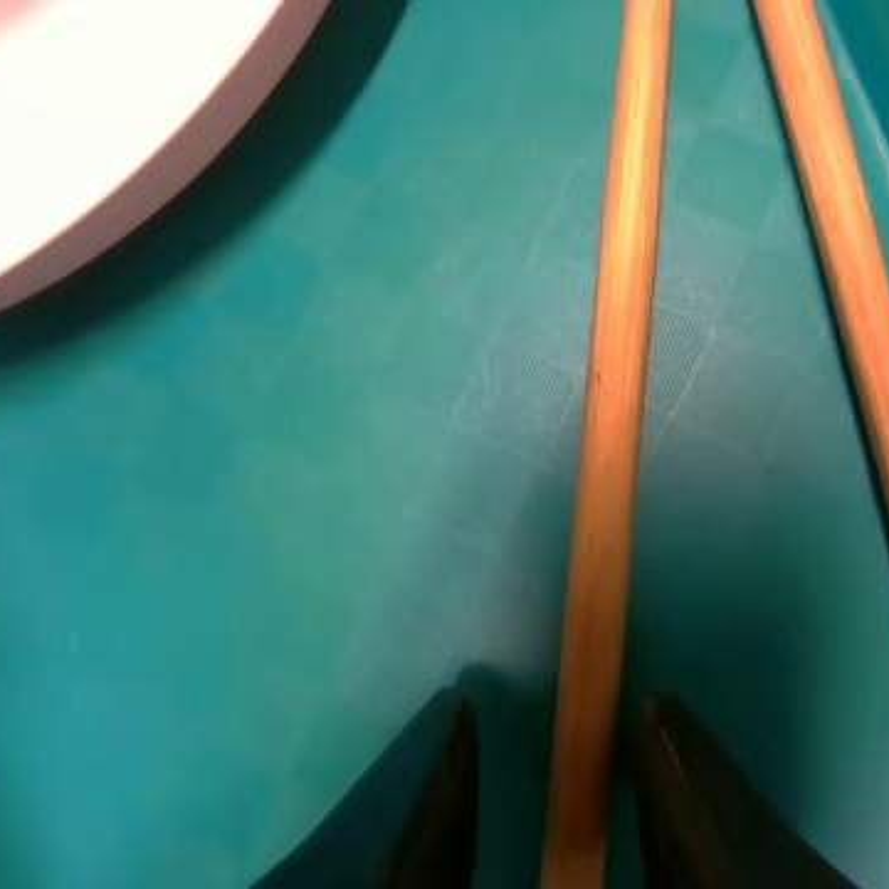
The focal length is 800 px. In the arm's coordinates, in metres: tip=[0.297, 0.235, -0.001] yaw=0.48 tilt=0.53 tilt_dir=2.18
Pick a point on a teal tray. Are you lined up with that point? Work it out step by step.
Teal tray: at (174, 509)
Spot straight below the gripper: (553, 729)
Offset right in the image ≈ -0.052 m
Offset up in the image ≈ 0.027 m
Image right, in the arm's axes = (cos(yaw), sin(yaw)) = (cos(0.48), sin(0.48)) = (0.887, 0.462)
Image up, in the arm's axes = (-sin(yaw), cos(yaw)) = (-0.462, 0.887)
Move = offset right × image right + offset up × image up = -0.052 × (0.887, 0.462) + 0.027 × (-0.462, 0.887) = (-0.059, 0.000) m
Target = tip + move = (0.297, 0.235) + (-0.059, 0.000) = (0.238, 0.235) m
Distance to move = √((-0.059)² + 0.000²) = 0.059 m
Lined up (within 0.02 m)? 0.059 ≥ 0.02, so no
